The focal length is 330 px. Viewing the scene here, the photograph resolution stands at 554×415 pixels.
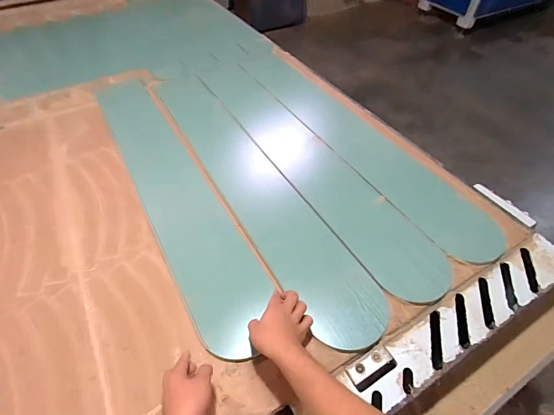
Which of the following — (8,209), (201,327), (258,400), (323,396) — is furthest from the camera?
(8,209)

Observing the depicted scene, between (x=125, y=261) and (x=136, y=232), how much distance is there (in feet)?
0.292

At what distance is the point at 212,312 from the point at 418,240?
53.0 centimetres

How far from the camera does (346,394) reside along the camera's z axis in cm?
44.7

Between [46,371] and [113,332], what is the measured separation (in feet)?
0.440

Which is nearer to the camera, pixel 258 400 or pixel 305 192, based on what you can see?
pixel 258 400

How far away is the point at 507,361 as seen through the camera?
0.754 meters

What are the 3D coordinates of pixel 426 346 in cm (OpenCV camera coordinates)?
(30.7, 28.4, 66.6)

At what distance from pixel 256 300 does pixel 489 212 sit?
68.3 cm

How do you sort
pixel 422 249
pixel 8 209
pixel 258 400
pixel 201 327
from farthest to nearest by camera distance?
pixel 8 209 → pixel 422 249 → pixel 201 327 → pixel 258 400

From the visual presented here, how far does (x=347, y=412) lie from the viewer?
0.423 metres

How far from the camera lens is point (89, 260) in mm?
804

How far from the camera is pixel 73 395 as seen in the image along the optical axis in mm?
615

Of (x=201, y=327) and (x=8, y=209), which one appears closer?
(x=201, y=327)

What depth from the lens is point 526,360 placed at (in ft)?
2.488

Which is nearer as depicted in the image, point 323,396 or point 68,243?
point 323,396

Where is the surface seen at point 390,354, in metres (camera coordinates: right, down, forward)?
(0.229, 0.297, 0.658)

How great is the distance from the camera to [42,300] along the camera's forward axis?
74.0 centimetres

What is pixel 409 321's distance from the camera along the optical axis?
27.20 inches

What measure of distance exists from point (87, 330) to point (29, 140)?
0.762m

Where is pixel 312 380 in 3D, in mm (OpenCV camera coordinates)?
(51, 251, 474)

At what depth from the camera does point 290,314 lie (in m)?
0.624

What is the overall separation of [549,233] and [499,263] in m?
1.769
